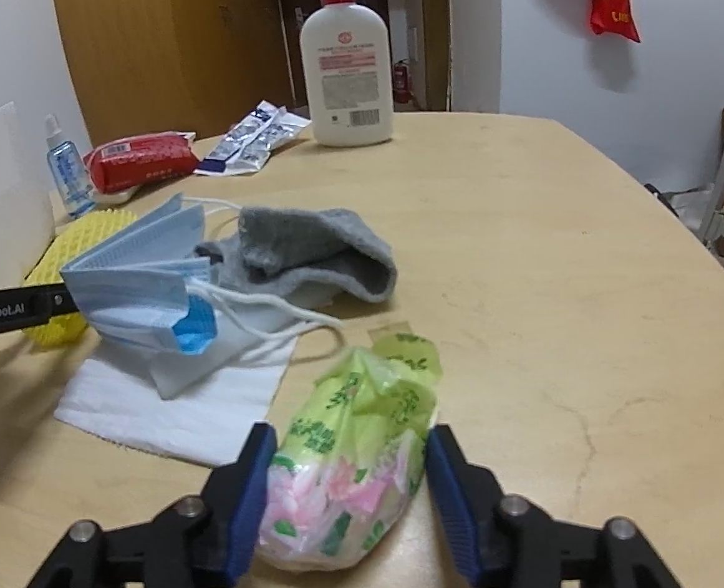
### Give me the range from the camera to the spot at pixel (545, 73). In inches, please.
48.0 in

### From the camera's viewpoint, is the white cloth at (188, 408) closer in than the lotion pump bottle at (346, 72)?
yes

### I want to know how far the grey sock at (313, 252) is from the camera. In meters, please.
0.176 m

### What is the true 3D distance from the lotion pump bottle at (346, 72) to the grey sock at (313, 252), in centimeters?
22.9 cm

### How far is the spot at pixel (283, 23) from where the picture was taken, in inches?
121.8 in

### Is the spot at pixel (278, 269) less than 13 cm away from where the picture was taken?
no

